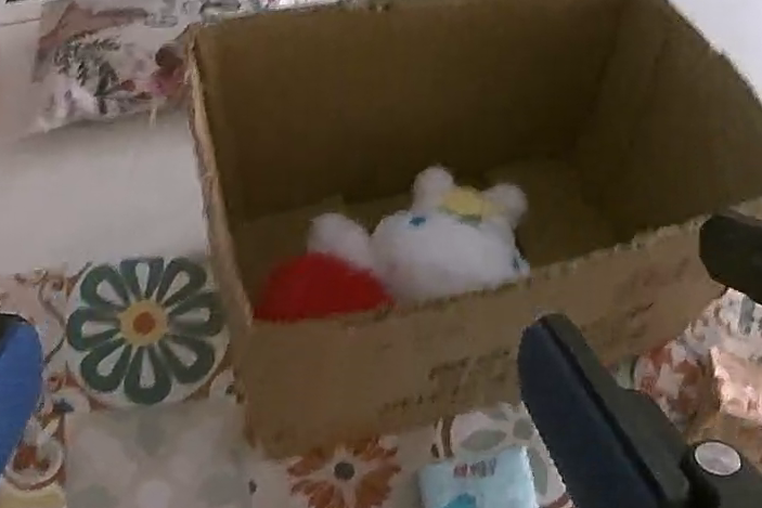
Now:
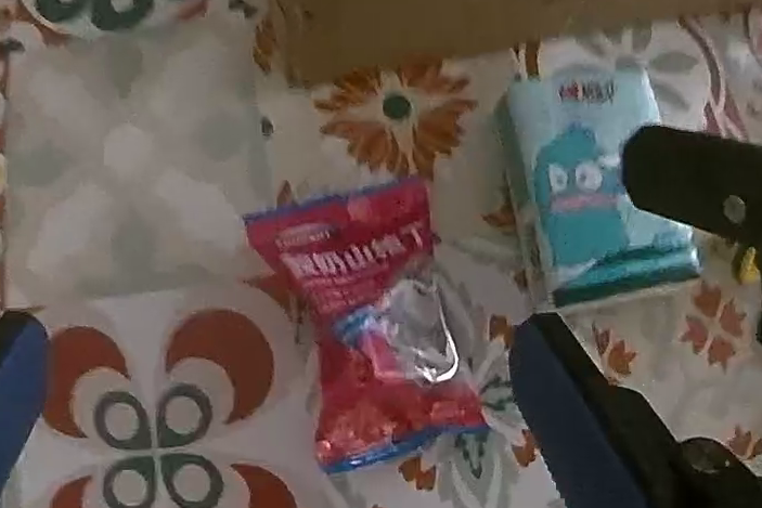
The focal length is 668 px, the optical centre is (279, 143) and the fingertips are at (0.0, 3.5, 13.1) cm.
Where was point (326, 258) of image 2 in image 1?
out of view
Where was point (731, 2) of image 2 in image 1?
[618, 359]
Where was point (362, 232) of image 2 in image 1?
out of view
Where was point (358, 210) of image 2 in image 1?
out of view
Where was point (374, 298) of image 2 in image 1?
out of view
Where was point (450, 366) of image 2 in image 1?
out of view
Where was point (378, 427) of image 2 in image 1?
out of view
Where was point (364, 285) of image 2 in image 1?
out of view
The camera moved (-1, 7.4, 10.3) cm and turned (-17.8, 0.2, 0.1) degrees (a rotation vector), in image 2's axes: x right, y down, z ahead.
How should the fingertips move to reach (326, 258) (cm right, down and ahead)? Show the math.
In image 1: out of view, so can't triangulate
Depth by eye ≈ 18.4 cm
Right of the camera = (x - centre x) · depth / focal length = (326 - 279) · 18.4 / 668 = 1.3 cm
Down from the camera = (y - centre y) · depth / focal length = (258 - 143) · 18.4 / 668 = 3.2 cm
Offset = (right, down, depth) - fingertips = (1.3, 3.2, 18.4) - (0.0, 3.5, 13.1) = (1.3, -0.3, 5.3) cm
Between the fingers? no
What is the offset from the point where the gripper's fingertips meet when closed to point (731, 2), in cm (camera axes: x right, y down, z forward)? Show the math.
In image 1: (618, 359)
Lens distortion: too large to triangulate
Depth by eye ≈ 22.6 cm
Right of the camera ≈ 18.7 cm
Down from the camera ≈ -5.8 cm
Offset = (right, down, depth) - fingertips = (18.7, -5.8, 22.6) - (0.0, 3.5, 13.1) = (18.7, -9.3, 9.5) cm
Between the fingers? no
